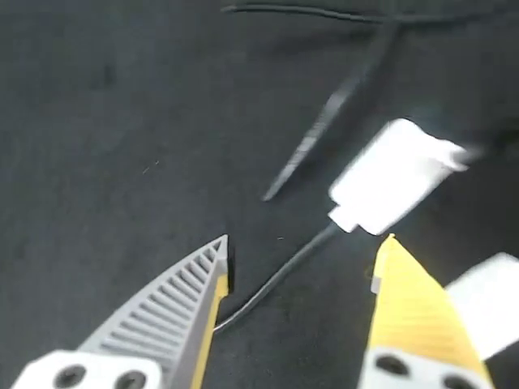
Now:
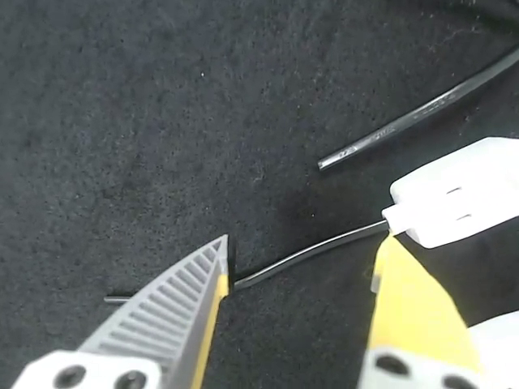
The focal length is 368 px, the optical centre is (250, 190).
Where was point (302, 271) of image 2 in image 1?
[290, 287]
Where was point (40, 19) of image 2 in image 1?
[36, 161]
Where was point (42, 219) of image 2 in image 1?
[78, 306]
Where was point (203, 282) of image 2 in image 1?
on the gripper
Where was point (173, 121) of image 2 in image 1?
[150, 201]
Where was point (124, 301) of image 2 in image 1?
hidden
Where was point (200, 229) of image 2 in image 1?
hidden
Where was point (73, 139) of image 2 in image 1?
[83, 238]
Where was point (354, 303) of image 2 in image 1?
[345, 301]
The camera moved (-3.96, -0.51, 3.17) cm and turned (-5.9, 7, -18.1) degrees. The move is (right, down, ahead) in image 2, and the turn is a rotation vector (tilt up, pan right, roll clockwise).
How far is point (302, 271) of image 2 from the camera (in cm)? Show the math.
In image 1: (290, 287)
Lens distortion: small
Without the rotation = (290, 287) rotated by (5.9, -7, 18.1) degrees = (220, 248)
Disparity in x = 220 − 302 = -82 px
Pixels from centre = 220 − 250 = -30 px
Depth = (focal length × move right − pixels from centre × move ahead) ÷ disparity = (368 × (-3.96) − (-30) × 3.17) ÷ (-82) = (-1457.28 − (-95.1)) ÷ (-82) = -1362.18 ÷ (-82) = 16.6 cm
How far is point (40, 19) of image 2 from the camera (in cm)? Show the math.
In image 1: (36, 161)
Lens distortion: small
Without the rotation = (36, 161) rotated by (5.9, -7, 18.1) degrees = (-6, 39)
Disparity in x = -6 − 40 = -46 px
Pixels from centre = -6 − 250 = -256 px
Depth = (focal length × move right − pixels from centre × move ahead) ÷ disparity = (368 × (-3.96) − (-256) × 3.17) ÷ (-46) = (-1457.28 − (-811.52)) ÷ (-46) = -645.76 ÷ (-46) = 14.0 cm
